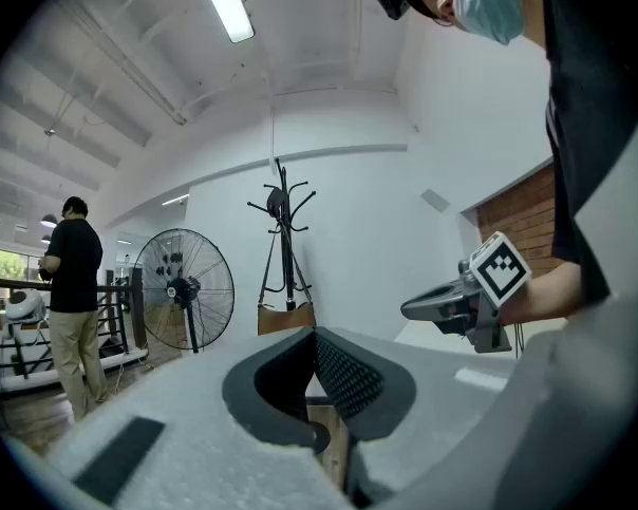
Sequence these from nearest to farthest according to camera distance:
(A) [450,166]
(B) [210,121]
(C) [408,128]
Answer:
(A) [450,166] < (C) [408,128] < (B) [210,121]

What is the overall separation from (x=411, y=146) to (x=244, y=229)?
1751mm

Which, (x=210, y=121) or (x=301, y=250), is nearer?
(x=301, y=250)

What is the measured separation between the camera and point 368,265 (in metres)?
1.152

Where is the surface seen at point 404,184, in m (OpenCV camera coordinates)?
(0.735, -0.606, 1.216)

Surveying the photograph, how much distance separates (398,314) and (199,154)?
101.74 inches

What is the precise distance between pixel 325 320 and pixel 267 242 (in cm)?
75.2

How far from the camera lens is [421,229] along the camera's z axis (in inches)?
45.38

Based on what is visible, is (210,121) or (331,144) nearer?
(331,144)

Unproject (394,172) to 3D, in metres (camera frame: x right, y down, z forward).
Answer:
(0.668, -0.721, 1.237)

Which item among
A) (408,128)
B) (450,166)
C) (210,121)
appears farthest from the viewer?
(210,121)

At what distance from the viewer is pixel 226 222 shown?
1.299m

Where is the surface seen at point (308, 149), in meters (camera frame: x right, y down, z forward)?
(-0.086, -0.951, 1.271)

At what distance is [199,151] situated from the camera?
55.47 inches

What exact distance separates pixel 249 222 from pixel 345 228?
805mm

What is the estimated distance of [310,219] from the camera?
123.6cm

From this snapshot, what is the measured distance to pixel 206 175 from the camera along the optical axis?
4.393 feet

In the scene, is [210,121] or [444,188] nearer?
[444,188]

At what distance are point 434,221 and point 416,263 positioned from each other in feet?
1.330

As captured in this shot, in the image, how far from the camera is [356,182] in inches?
49.28

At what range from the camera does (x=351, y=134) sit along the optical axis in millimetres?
1262

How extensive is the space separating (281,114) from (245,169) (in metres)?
0.769

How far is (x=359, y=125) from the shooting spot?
1.270m
